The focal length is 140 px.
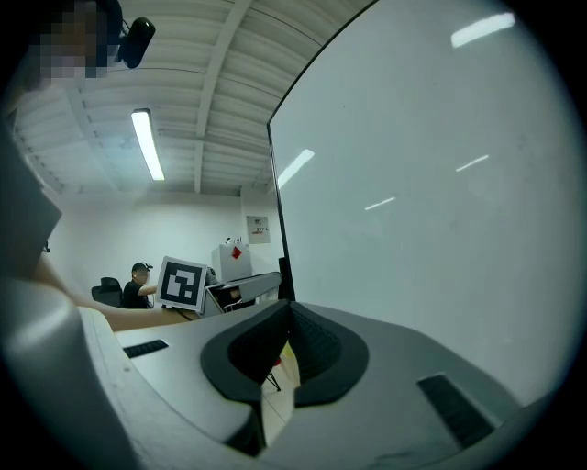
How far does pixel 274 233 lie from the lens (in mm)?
2821

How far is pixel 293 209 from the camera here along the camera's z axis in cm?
34.7

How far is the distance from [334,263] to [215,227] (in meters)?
2.60

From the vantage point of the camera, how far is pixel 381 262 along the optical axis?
0.18 meters

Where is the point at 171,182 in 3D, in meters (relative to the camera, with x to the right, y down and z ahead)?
(-2.218, -0.944, 1.982)

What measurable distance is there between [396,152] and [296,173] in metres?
0.23

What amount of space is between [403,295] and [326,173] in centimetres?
24.2

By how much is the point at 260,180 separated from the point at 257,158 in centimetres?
61.1

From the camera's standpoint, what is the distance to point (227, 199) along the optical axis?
2579 millimetres

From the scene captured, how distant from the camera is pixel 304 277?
0.32 m

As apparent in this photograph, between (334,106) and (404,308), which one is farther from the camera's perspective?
(334,106)

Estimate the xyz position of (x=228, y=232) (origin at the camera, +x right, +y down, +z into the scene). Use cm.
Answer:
(-120.1, -1.8, 246.2)

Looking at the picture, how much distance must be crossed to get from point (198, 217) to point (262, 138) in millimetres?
1744

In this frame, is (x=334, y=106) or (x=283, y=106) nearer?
(x=334, y=106)

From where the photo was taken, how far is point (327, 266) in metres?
0.26

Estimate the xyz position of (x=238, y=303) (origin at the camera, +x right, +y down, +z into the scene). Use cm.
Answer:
(-8.2, 10.6, 19.1)

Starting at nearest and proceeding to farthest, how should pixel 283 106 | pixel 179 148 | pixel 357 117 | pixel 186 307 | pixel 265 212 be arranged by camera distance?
1. pixel 186 307
2. pixel 357 117
3. pixel 283 106
4. pixel 179 148
5. pixel 265 212

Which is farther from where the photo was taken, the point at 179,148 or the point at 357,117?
the point at 179,148

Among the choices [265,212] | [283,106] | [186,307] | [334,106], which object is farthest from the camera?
[265,212]

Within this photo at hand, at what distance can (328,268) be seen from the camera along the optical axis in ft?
0.85

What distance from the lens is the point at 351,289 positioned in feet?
0.71

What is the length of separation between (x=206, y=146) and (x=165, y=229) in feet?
5.11

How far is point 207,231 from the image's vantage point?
89.47 inches
